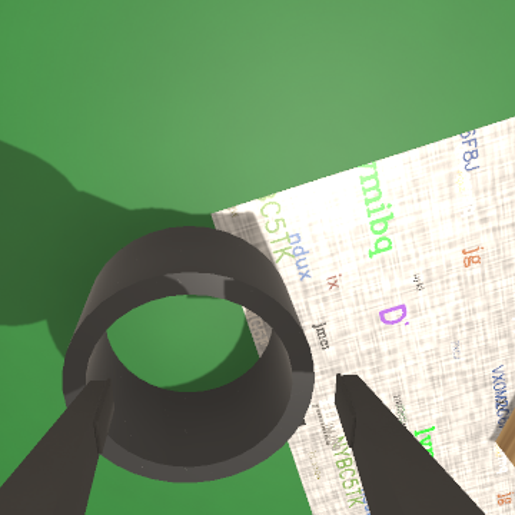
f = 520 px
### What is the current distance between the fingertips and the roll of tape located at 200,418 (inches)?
Around 2.5 inches

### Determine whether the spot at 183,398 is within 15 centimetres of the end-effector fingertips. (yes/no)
Yes

